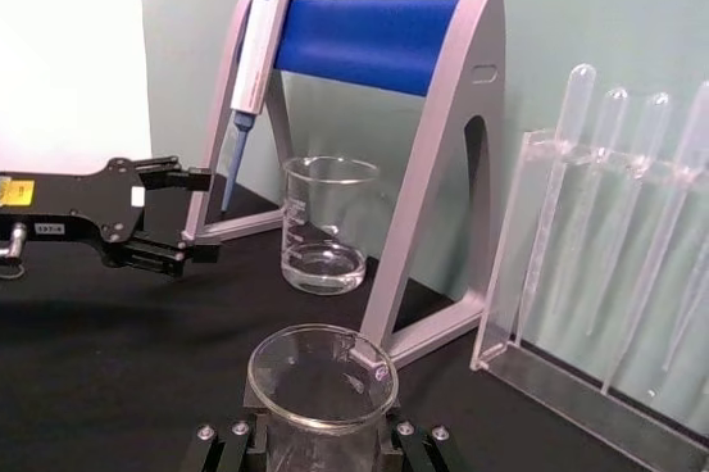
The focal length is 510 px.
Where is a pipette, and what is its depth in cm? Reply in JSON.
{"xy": [268, 5], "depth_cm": 45.4}
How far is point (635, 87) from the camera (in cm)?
33.7
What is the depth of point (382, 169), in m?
0.549
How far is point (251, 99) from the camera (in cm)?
47.2
